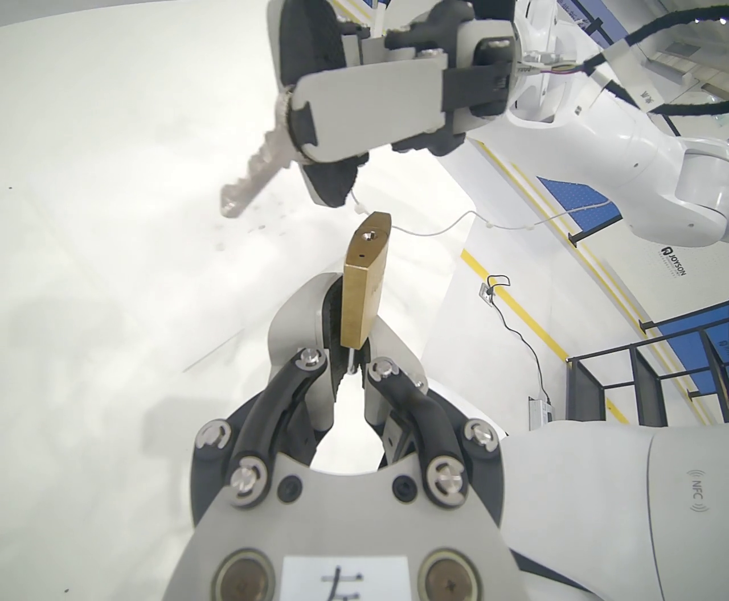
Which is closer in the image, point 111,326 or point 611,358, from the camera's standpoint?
point 111,326

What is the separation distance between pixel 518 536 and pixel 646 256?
3.898 metres

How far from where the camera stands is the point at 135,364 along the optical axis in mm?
199

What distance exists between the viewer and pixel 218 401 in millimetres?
221

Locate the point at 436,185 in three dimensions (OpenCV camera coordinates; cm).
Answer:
(16.4, -23.0, 53.9)

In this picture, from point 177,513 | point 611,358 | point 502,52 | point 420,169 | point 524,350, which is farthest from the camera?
point 611,358

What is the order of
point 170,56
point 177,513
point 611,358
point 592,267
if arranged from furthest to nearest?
point 592,267
point 611,358
point 170,56
point 177,513

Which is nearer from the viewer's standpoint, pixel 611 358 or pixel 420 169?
pixel 420 169

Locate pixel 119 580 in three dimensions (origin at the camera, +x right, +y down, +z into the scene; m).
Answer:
(-0.152, 0.180, 0.152)

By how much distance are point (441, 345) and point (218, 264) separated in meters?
1.312

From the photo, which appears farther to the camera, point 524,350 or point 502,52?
point 524,350

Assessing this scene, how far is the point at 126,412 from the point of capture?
7.35 inches

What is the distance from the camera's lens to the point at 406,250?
0.418 m

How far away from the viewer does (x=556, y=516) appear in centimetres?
29.5

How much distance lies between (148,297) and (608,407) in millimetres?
3192

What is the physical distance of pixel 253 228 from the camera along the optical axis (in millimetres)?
289

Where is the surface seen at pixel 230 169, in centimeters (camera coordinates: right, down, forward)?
(-13.7, -14.6, 29.8)

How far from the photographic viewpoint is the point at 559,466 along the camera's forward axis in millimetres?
325

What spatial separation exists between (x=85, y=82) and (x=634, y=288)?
15.080 ft

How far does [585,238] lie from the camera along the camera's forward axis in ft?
9.745

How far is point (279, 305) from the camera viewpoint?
277 millimetres

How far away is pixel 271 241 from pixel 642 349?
476.9 centimetres

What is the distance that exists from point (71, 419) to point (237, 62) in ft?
1.494
